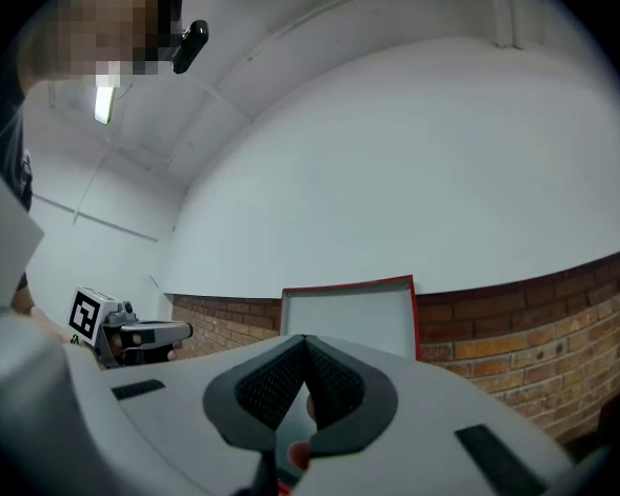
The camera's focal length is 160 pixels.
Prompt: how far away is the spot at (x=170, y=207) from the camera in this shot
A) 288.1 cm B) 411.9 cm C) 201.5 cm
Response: C) 201.5 cm

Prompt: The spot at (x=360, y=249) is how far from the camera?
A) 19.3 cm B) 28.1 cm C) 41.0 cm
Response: C) 41.0 cm

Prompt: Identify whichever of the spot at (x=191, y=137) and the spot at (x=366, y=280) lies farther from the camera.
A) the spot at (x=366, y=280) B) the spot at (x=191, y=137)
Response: B) the spot at (x=191, y=137)

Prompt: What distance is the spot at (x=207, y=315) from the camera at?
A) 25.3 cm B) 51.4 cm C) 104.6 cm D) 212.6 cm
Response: C) 104.6 cm

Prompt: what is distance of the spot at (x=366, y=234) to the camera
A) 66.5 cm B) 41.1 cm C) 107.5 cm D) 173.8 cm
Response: B) 41.1 cm

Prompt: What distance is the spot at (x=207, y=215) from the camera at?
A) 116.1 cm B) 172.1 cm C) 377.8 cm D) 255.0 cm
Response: A) 116.1 cm

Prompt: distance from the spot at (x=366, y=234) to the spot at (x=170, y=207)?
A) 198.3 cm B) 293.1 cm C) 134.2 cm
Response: B) 293.1 cm

